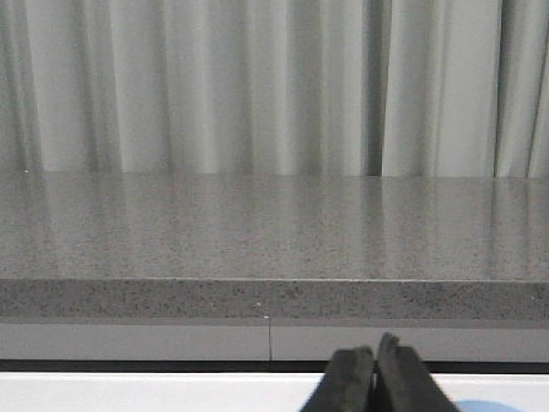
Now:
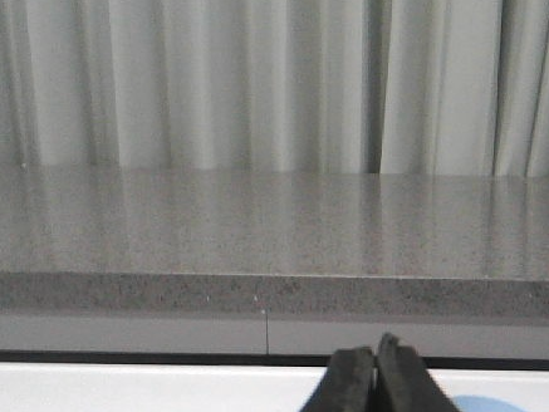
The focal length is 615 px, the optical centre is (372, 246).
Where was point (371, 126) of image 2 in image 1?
[371, 128]
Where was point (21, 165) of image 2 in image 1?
[23, 170]
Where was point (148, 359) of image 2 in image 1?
[152, 365]
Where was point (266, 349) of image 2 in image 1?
[270, 355]
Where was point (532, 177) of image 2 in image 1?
[533, 178]
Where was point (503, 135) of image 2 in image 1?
[503, 136]
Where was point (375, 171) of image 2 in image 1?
[376, 174]
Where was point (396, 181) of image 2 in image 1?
[397, 184]
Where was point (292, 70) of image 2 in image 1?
[292, 74]
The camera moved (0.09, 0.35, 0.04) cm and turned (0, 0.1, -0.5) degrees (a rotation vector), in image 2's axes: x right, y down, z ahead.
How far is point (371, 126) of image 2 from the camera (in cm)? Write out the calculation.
In image 1: (371, 128)
Lens distortion: small
Corrected for the turn = (371, 128) rotated by (0, -0.1, 0.5) degrees = (371, 128)
Shift in y = 128 - 126 = 2 px, too small to triangulate
Depth by eye ~ 116.8 cm
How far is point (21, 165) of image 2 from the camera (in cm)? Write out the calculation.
In image 1: (23, 170)
Lens distortion: small
Corrected for the turn = (23, 170) rotated by (0, -0.1, 0.5) degrees = (22, 167)
Shift in y = 167 - 165 = 2 px, too small to triangulate
Depth by eye ~ 116.7 cm
